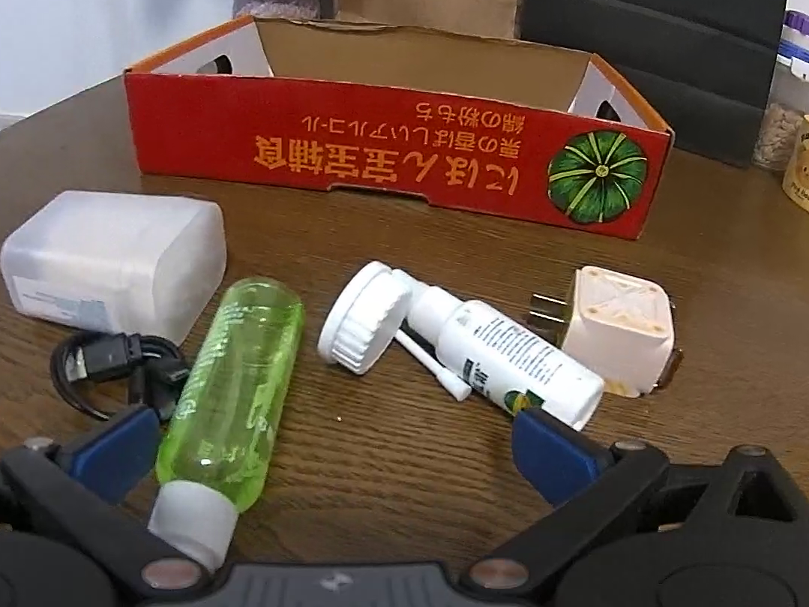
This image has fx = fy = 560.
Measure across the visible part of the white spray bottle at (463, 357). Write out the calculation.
Actual size ≈ 3.6 cm
Endpoints: (450, 393), (485, 303)
Size in pixels = √((485 − 450)² + (393 − 303)²) = 97 px
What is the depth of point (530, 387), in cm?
17.7
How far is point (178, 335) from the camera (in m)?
0.216
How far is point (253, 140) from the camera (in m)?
0.323
